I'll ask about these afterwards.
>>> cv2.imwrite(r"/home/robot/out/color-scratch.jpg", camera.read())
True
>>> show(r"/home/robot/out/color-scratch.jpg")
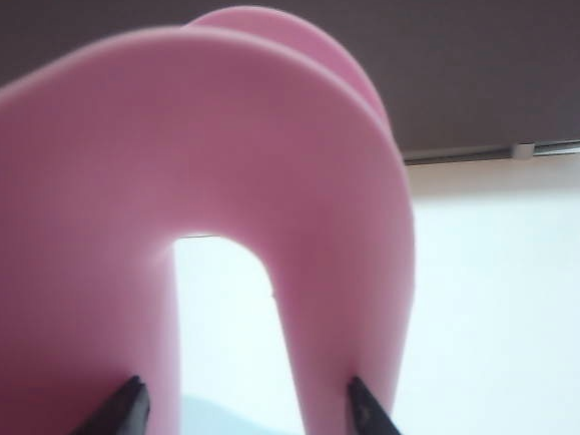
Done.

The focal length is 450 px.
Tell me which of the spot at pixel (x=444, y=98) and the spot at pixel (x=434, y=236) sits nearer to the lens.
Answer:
spot at pixel (x=434, y=236)
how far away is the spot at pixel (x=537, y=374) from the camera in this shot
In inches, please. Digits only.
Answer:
10.8
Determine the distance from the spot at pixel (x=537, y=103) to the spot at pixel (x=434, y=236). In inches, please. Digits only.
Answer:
9.4
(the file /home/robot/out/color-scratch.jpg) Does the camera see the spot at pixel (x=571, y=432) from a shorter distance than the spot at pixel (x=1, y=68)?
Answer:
Yes
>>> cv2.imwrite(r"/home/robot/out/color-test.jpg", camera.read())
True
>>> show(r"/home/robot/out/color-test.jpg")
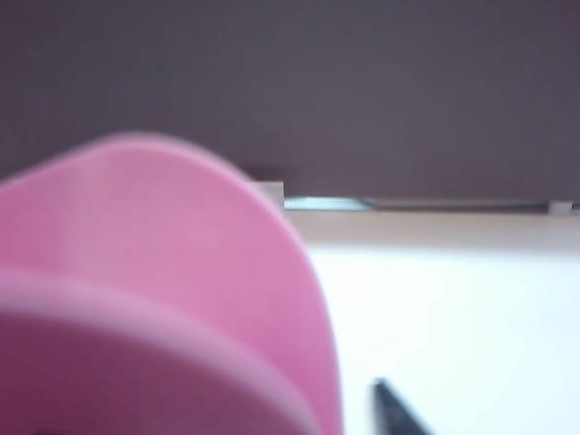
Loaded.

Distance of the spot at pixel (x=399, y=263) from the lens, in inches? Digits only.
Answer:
18.7
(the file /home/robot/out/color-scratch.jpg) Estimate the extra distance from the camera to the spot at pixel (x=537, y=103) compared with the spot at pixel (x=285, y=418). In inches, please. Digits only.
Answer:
10.6
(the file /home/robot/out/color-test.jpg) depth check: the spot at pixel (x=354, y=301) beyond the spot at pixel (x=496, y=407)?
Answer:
Yes
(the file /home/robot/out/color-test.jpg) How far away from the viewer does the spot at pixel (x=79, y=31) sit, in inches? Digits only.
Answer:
20.7
